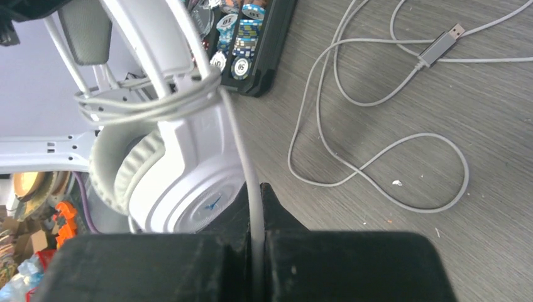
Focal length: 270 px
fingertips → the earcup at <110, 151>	154 mm
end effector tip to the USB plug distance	278 mm
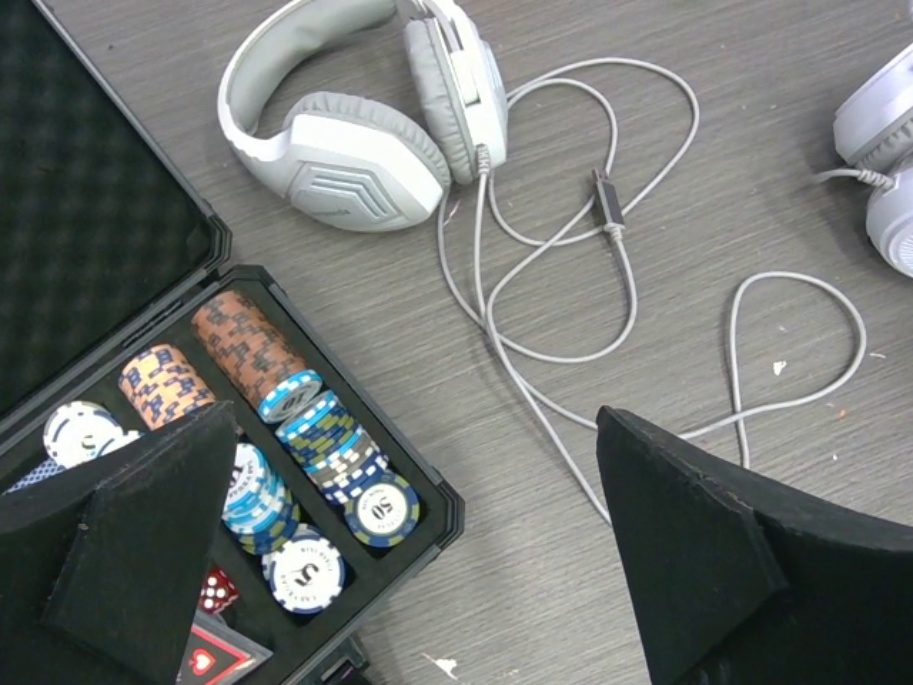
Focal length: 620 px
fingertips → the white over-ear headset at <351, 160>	240 mm
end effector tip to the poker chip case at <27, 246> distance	314 mm
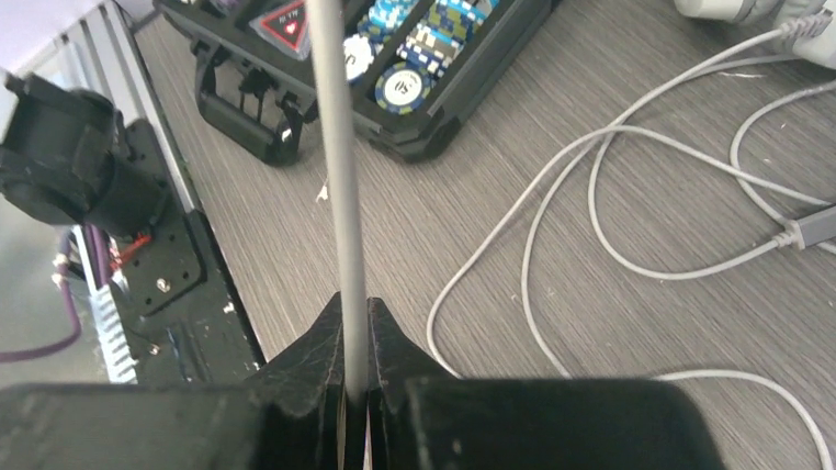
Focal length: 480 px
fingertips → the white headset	280 mm
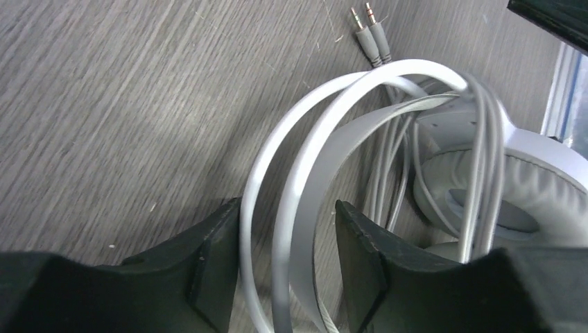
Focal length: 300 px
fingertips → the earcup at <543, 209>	134 mm
